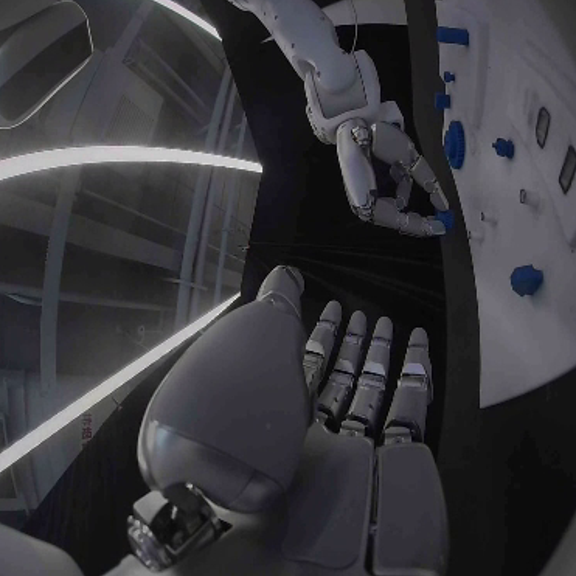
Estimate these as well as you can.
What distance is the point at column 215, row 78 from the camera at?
7 ft
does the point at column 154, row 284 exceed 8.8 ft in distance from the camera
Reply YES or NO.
NO
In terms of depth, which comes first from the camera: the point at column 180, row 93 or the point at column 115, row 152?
the point at column 115, row 152
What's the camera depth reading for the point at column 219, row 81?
7 ft
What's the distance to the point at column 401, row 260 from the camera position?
3 ft
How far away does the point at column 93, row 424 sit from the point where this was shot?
5 ft
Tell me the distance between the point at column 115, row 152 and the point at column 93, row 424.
7 ft
